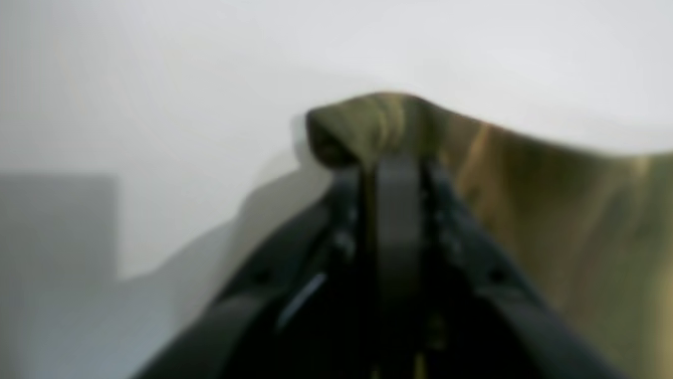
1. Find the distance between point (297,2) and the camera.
122 mm.
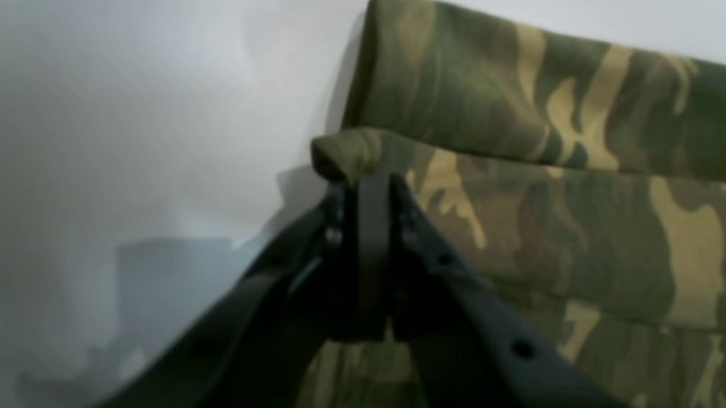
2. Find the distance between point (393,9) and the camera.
145 mm.
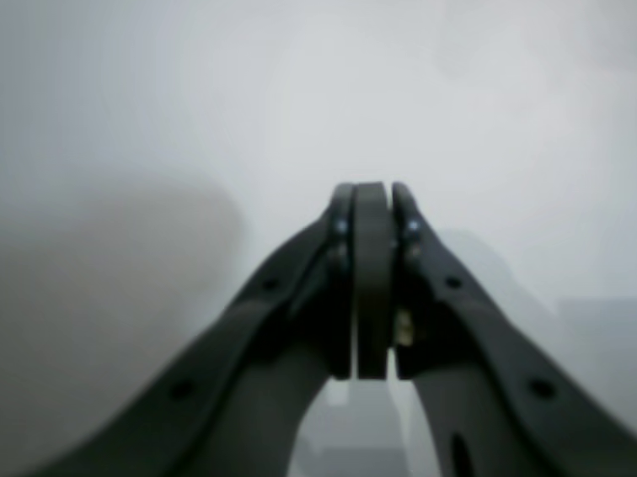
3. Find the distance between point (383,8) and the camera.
157 mm.
